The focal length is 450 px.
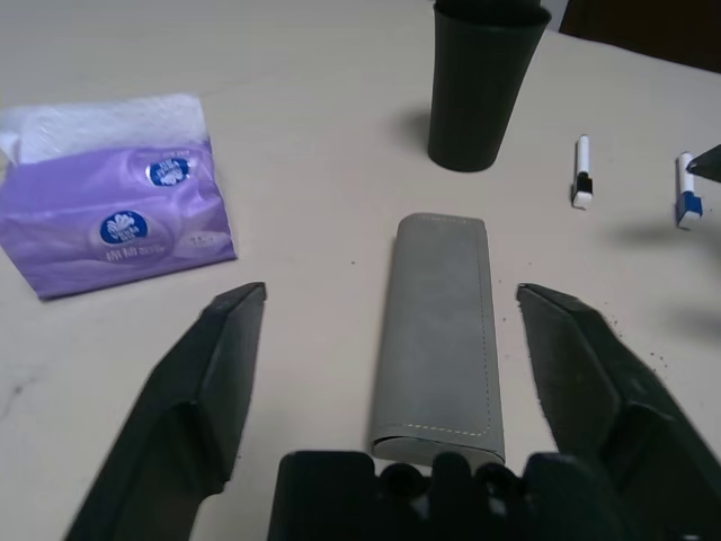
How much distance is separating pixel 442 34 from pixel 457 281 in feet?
0.594

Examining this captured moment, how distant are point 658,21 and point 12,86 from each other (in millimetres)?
2098

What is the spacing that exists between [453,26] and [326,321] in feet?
0.700

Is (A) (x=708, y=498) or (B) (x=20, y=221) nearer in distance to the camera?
(A) (x=708, y=498)

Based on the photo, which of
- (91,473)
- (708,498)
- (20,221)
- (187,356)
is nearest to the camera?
(708,498)

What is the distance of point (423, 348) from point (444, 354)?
0.011 metres

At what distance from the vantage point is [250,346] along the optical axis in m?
0.108

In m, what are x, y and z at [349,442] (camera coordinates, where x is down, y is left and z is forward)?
(0.081, 0.005, 0.209)

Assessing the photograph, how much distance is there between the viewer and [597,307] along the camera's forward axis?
0.890 ft

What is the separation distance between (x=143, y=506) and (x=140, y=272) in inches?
9.20

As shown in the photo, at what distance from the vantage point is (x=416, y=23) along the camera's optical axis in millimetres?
656

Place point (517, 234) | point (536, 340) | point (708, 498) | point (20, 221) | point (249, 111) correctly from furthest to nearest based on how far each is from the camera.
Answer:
point (249, 111), point (517, 234), point (20, 221), point (536, 340), point (708, 498)

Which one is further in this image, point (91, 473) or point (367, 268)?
point (367, 268)

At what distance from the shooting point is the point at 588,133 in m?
0.429

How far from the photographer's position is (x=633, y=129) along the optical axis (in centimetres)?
43.6

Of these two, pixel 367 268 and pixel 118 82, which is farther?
pixel 118 82

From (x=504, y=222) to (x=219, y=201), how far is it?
0.203 meters

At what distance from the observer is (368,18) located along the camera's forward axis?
667 mm

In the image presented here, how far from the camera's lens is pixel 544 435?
21.4 centimetres

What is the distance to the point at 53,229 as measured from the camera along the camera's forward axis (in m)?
0.234

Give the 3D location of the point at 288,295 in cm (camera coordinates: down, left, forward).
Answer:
(1.4, 4.4, 27.5)

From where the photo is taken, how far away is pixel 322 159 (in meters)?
0.385

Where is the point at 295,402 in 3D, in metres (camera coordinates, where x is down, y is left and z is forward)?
(0.066, 0.033, 0.224)
